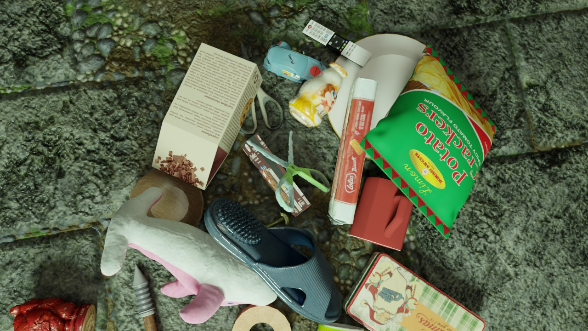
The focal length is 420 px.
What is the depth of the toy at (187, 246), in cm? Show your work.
Edges: (139, 194), (266, 305)
Actual size parallel to the image plane ≈ 24.9 cm
Apparent size = √((266 − 139)² + (305 − 194)²) = 169 px
Distance from the camera = focal length × actual size / apparent size = 420 × 24.9 / 169 = 61.9 cm
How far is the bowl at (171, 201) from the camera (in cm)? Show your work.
Edges: (134, 186), (202, 215)
Actual size parallel to the image plane ≈ 11.9 cm
Apparent size = √((202 − 134)² + (215 − 186)²) = 74 px
Distance from the camera = focal length × actual size / apparent size = 420 × 11.9 / 74 = 67.5 cm
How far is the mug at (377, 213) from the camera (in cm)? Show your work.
Edges: (391, 181), (373, 243)
Actual size parallel to the image plane ≈ 10.0 cm
Apparent size = √((391 − 373)² + (243 − 181)²) = 65 px
Distance from the camera = focal length × actual size / apparent size = 420 × 10.0 / 65 = 64.6 cm
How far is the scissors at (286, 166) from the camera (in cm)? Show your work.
Edges: (247, 140), (294, 213)
Actual size parallel to the image plane ≈ 13.5 cm
Apparent size = √((294 − 247)² + (213 − 140)²) = 87 px
Distance from the camera = focal length × actual size / apparent size = 420 × 13.5 / 87 = 65.2 cm
